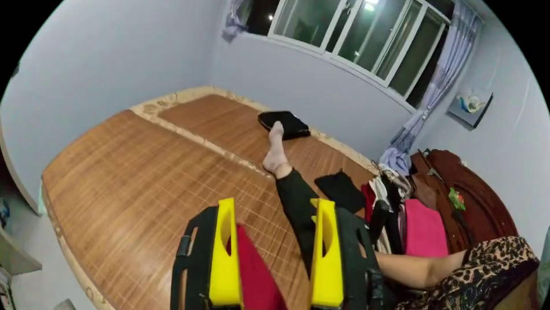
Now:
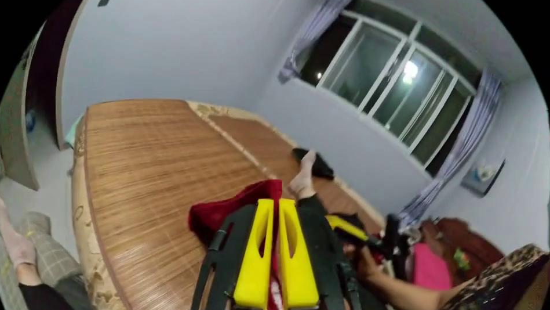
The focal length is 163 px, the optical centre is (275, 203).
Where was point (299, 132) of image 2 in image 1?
[260, 87]
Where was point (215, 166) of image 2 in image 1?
[181, 178]
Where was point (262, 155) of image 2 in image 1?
[227, 138]
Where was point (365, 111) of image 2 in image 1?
[328, 49]
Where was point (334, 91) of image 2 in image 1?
[289, 35]
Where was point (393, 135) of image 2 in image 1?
[364, 69]
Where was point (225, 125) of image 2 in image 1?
[178, 117]
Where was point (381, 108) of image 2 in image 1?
[345, 44]
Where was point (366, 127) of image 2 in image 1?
[333, 65]
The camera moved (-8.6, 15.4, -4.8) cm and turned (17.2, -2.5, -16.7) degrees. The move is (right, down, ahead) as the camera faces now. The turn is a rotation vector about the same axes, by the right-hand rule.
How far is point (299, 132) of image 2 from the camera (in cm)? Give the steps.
Match in image 1: (260, 87)
Lens distortion: too large to triangulate
Depth ≈ 241.7 cm
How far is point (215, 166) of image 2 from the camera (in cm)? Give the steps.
Match in image 1: (181, 178)
Lens distortion: too large to triangulate
Depth ≈ 74.2 cm
